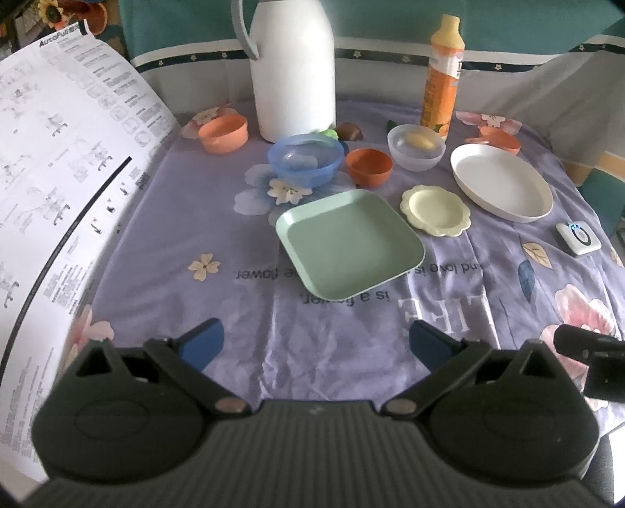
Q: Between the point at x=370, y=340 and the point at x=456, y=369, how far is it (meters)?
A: Around 0.190 meters.
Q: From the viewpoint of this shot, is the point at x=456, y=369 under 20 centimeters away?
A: yep
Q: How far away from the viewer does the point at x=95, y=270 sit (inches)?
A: Depth: 13.7 inches.
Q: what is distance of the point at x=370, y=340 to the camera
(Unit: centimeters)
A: It's 25.6 centimeters away.
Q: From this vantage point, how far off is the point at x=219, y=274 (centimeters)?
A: The point at x=219, y=274 sits about 31.4 centimeters away.
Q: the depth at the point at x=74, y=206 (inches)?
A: It's about 13.5 inches away.
